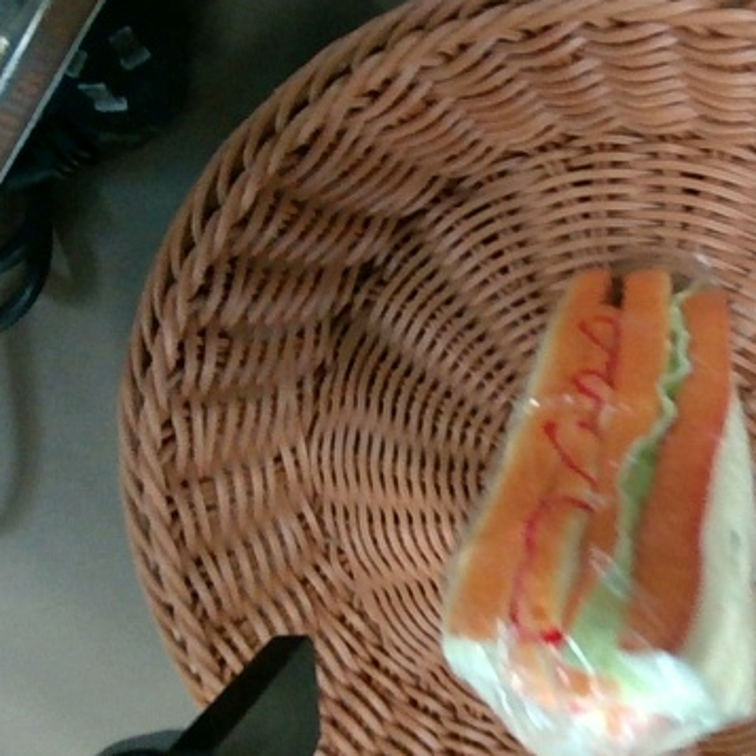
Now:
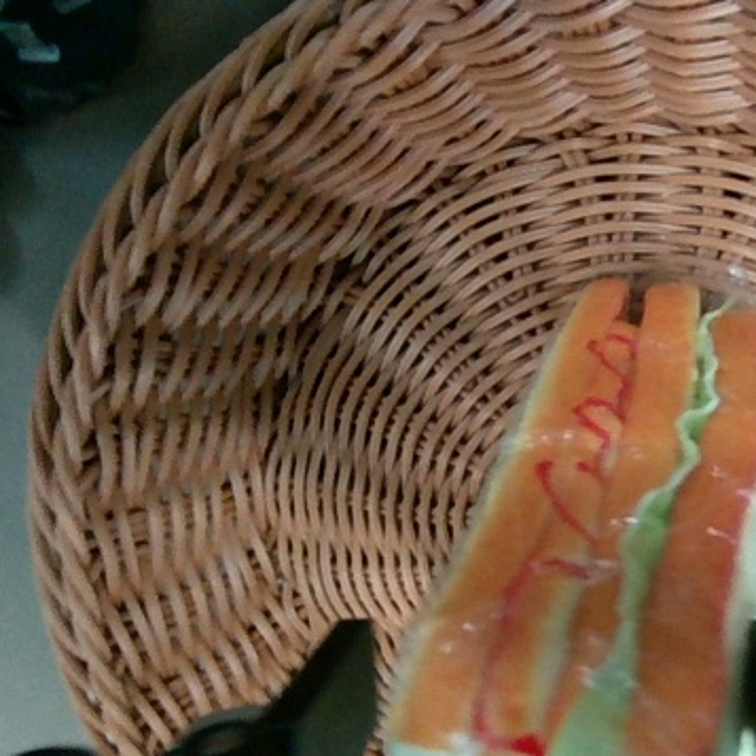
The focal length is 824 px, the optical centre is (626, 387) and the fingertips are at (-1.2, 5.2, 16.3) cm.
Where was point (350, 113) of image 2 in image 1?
[364, 142]
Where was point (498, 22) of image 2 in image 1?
[480, 62]
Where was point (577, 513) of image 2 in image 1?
[579, 461]
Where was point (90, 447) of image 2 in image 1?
[167, 428]
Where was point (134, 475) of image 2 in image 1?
[203, 450]
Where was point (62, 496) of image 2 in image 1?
[147, 468]
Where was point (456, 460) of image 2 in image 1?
[468, 429]
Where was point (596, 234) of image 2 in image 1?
[576, 230]
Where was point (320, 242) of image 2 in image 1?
[346, 249]
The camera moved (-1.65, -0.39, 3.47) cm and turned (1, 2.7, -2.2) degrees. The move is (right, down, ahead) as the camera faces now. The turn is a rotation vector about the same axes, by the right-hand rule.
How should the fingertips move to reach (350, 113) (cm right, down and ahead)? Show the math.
Same point in image 1: (364, 142)
Lens distortion: small
Corrected for the turn = (364, 142) rotated by (-1, -2.7, 2.2) degrees = (332, 143)
Disparity in y = 143 - 113 = 30 px
Pixels from centre = 143 - 387 = -244 px
Depth = (focal length * move down - pixels from centre * move ahead) / disparity = (824 * (-0.39) - (-244) * 3.47) / 30 = (-321.36 - (-846.68)) / 30 = 525.32 / 30 = 17.5 cm
Right of the camera = (x - centre x) * depth / focal length = (350 - 626) * 17.5 / 824 = -5.9 cm
Down from the camera = (y - centre y) * depth / focal length = (113 - 387) * 17.5 / 824 = -5.8 cm
From the fingertips = (right, down, depth) - fingertips = (-5.9, -5.8, 17.5) - (-1.2, 5.2, 16.3) = (-4.7, -11.0, 1.2) cm
Between the fingers? no
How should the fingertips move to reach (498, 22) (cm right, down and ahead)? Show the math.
Same point in image 1: (480, 62)
Lens distortion: small
Corrected for the turn = (480, 62) rotated by (-1, -2.7, 2.2) degrees = (453, 70)
Disparity in y = 70 - 22 = 48 px
Pixels from centre = 70 - 387 = -317 px
Depth = (focal length * move down - pixels from centre * move ahead) / disparity = (824 * (-0.39) - (-317) * 3.47) / 48 = (-321.36 - (-1099.99)) / 48 = 778.63 / 48 = 16.2 cm
Right of the camera = (x - centre x) * depth / focal length = (498 - 626) * 16.2 / 824 = -2.5 cm
Down from the camera = (y - centre y) * depth / focal length = (22 - 387) * 16.2 / 824 = -7.2 cm
From the fingertips = (right, down, depth) - fingertips = (-2.5, -7.2, 16.2) - (-1.2, 5.2, 16.3) = (-1.3, -12.4, -0.1) cm
Between the fingers? no
